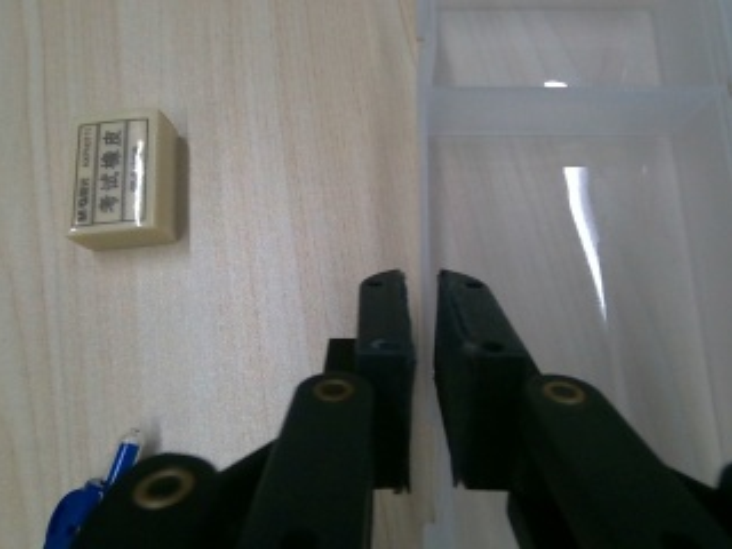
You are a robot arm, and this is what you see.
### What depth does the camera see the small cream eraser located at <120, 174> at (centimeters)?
Looks like 11.9 cm.

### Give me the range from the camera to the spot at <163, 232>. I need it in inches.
Roughly 4.7 in from the viewpoint.

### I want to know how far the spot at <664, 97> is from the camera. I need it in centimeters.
That's 13.4 cm.

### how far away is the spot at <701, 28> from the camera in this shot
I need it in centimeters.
Close to 14.0 cm.

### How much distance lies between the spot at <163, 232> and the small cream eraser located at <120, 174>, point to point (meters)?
approx 0.017 m

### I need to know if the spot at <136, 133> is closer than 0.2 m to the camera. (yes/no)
yes

